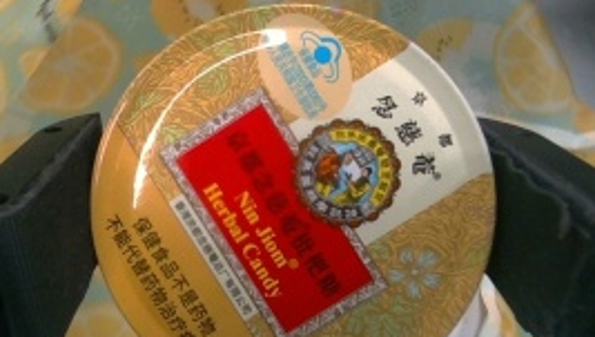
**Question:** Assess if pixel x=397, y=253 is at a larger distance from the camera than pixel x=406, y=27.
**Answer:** No

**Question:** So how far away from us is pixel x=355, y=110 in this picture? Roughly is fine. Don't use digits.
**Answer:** Eight centimetres

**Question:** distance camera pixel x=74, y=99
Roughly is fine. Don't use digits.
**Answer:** Twenty-one centimetres

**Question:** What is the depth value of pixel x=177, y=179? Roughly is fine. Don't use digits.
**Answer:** Eight centimetres

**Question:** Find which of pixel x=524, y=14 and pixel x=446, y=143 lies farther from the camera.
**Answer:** Pixel x=524, y=14

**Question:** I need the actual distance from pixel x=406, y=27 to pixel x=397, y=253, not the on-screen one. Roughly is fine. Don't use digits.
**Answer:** Nineteen centimetres

